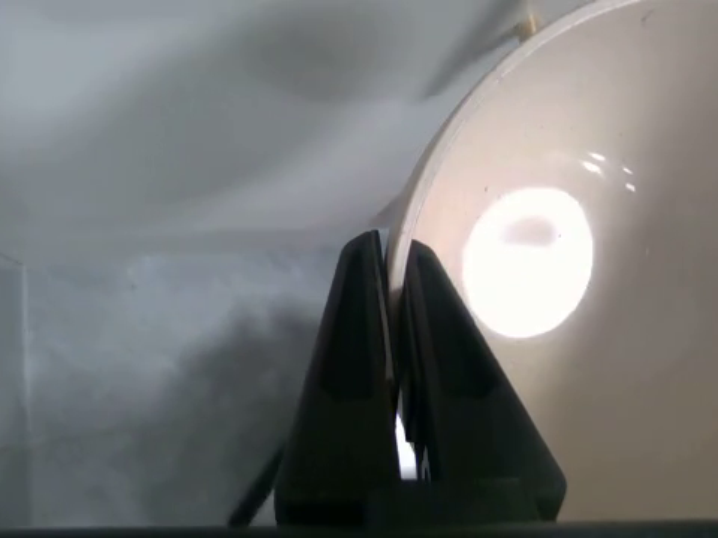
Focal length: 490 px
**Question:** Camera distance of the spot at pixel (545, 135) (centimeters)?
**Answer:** about 15.5cm

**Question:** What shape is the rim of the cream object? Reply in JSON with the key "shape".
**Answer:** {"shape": "round"}

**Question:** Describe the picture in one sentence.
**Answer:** A dark two-fingered gripper holds the rim of a shiny cream bowl-like object, above a blurry grey and white background.

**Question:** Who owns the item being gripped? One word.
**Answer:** Unknown

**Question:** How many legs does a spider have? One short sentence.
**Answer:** A spider has eight legs.

